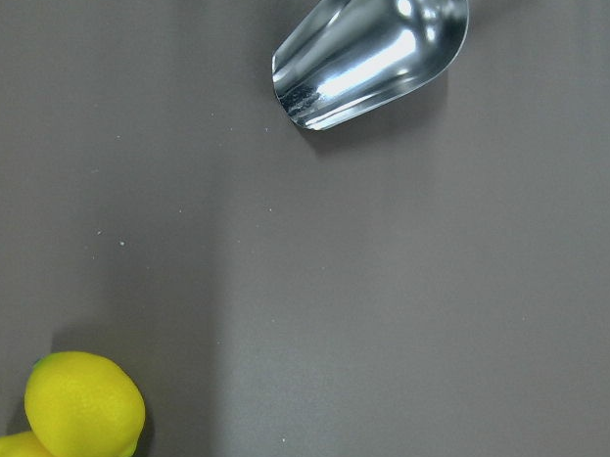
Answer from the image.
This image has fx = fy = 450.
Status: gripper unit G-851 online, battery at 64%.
What's the distance from my viewpoint to pixel [22, 173]?
Answer:
Approx. 35.1 centimeters.
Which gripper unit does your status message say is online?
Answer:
The gripper unit online is G-851.
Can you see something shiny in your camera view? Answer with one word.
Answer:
Yes
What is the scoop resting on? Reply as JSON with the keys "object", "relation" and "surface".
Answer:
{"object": "scoop", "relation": "on", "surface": "grey surface"}
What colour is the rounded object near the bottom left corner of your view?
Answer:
Bright yellow
